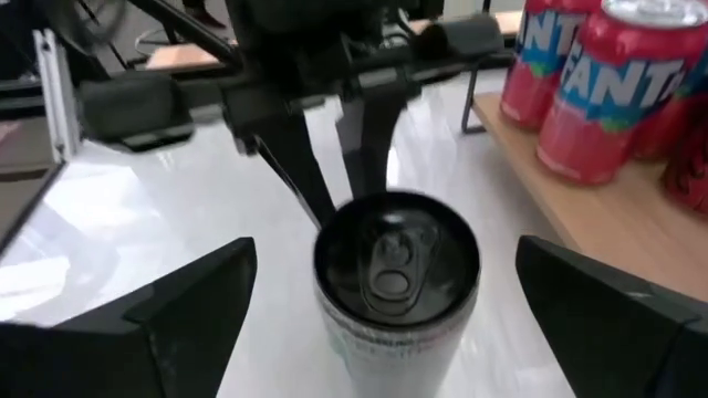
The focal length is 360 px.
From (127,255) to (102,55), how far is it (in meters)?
0.32

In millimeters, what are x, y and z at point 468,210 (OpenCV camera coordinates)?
(105, 11, 327)

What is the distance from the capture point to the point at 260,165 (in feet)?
1.28

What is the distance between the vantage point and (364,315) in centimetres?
10.7

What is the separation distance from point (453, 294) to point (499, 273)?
0.20 metres

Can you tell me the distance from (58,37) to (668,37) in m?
0.58

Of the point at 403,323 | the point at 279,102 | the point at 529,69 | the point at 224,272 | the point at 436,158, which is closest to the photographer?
the point at 224,272

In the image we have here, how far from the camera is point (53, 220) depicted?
1.161 feet

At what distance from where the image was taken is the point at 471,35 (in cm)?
16.0

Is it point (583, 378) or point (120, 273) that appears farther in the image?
point (120, 273)

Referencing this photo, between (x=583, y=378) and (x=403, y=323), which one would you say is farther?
(x=403, y=323)

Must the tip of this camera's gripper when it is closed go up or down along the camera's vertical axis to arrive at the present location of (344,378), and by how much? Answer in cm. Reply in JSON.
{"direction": "down", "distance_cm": 10.1}

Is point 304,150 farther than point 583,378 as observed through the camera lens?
Yes

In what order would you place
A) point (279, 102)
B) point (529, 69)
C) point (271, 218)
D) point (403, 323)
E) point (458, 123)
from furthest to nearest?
point (458, 123) → point (271, 218) → point (529, 69) → point (279, 102) → point (403, 323)

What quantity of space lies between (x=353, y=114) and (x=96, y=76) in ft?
1.51

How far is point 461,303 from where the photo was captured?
10.5 cm

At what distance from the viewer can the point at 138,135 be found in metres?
0.13

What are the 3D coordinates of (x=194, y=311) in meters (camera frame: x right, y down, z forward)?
(-0.031, 0.022, 0.069)

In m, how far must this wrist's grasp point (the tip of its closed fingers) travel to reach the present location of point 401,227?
0.02

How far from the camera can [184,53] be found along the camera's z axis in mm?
570

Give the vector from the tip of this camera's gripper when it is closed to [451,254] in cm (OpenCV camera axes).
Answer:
(2.2, 0.0, 0.9)

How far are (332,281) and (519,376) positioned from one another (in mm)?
185

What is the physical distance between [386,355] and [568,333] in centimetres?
5.1

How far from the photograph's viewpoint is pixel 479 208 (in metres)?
0.33

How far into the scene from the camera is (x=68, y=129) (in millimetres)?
422

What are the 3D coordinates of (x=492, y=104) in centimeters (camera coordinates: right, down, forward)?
(13.7, -9.3, 35.0)

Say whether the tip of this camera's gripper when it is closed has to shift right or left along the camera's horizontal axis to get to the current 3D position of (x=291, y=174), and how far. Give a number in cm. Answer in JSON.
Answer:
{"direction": "left", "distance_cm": 3.7}
